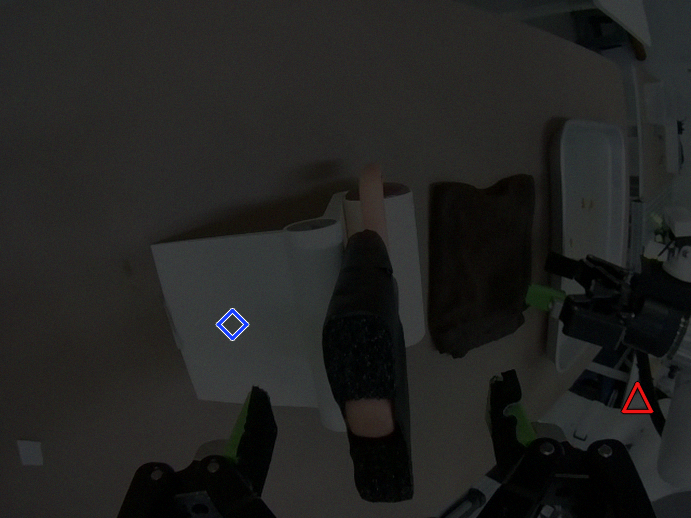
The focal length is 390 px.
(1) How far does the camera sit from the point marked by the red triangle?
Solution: 157.6 cm
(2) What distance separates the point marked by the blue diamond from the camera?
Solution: 20.2 cm
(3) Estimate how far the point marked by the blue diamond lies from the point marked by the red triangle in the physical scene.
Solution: 221.4 cm
